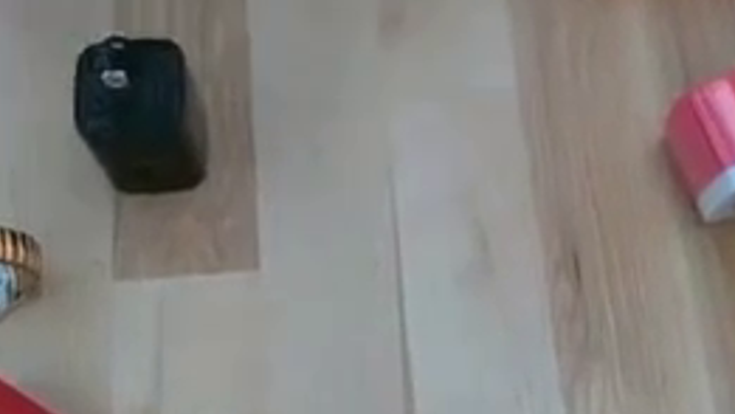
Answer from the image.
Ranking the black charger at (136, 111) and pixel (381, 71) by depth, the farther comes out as pixel (381, 71).
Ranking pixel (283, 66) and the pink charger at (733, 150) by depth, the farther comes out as pixel (283, 66).
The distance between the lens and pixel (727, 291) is 11.1 inches.
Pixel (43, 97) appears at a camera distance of 12.2 inches.
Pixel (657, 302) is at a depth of 11.0 inches.
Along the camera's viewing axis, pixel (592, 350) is 10.8 inches out.
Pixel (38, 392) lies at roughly 10.6 inches from the camera.
